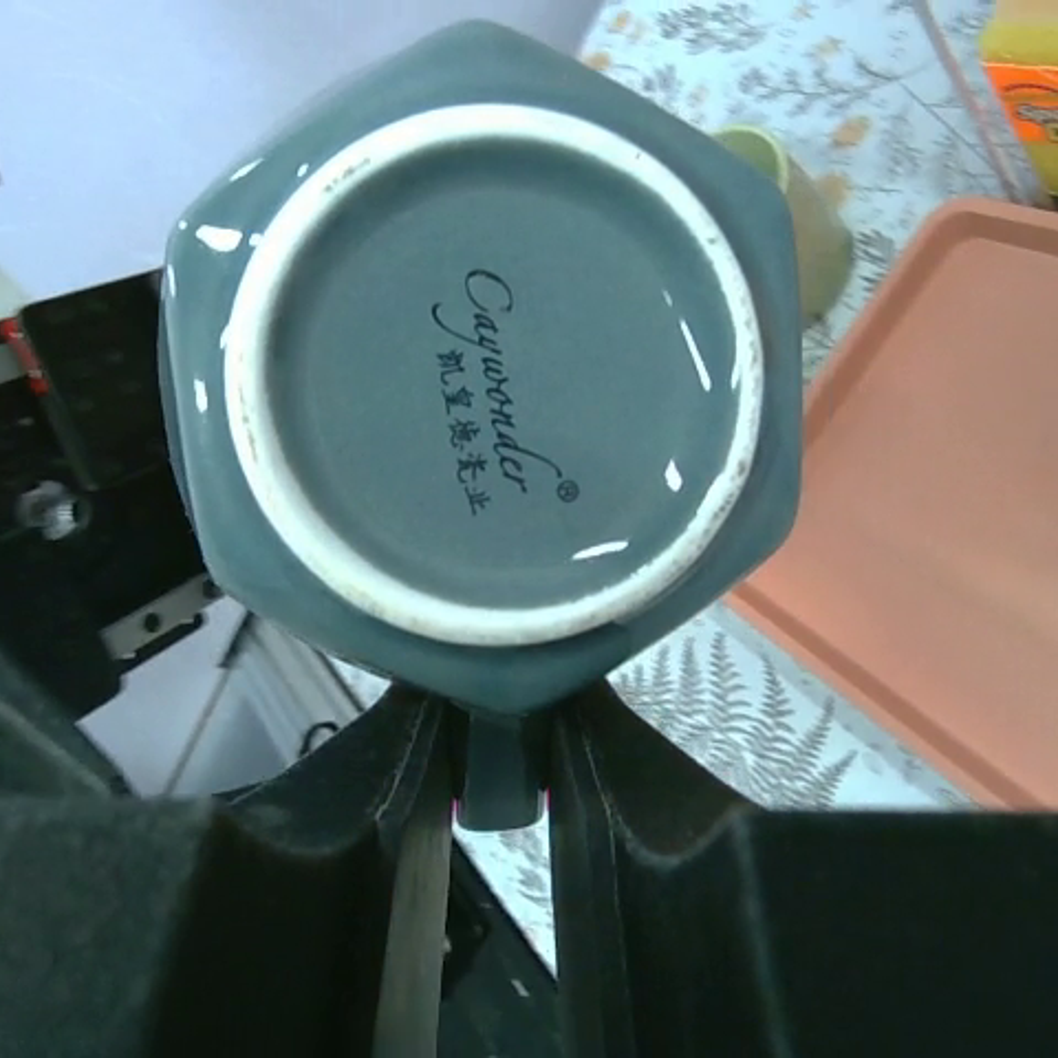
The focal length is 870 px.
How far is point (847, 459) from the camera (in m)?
0.437
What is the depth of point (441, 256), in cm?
7.3
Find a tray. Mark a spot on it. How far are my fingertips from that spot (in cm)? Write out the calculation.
Where the fingertips would meet: at (504, 650), depth ~ 14.9 cm
Tray: at (992, 574), depth ~ 37.9 cm
Forward = object depth - fingertip depth = 37.9 - 14.9 = 23.0 cm
Right of the fingertips ~ 21.3 cm
Down from the fingertips ~ -0.3 cm
Straight-line distance = sqrt(forward**2 + right**2 + down**2) = sqrt(23.0**2 + 21.3**2 + (-0.3)**2) = 31.3 cm
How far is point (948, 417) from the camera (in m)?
0.406
